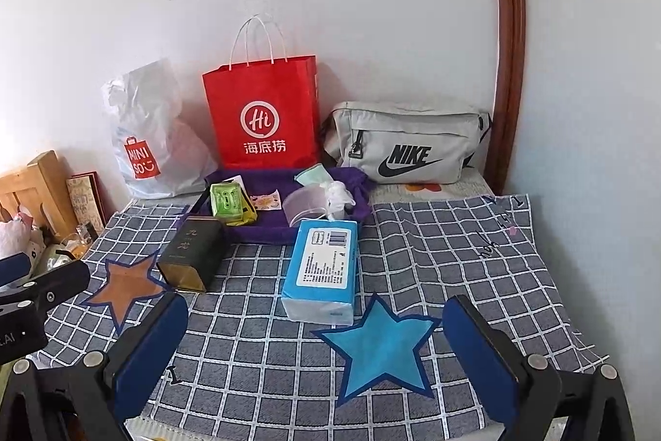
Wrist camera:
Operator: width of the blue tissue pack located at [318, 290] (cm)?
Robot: 8.9 cm wide.
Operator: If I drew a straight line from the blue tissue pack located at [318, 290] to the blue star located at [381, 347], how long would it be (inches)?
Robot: ~4.2 in
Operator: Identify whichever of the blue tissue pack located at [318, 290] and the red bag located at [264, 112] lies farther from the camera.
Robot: The red bag is farther.
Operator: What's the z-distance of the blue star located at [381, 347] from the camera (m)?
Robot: That's 0.340 m.
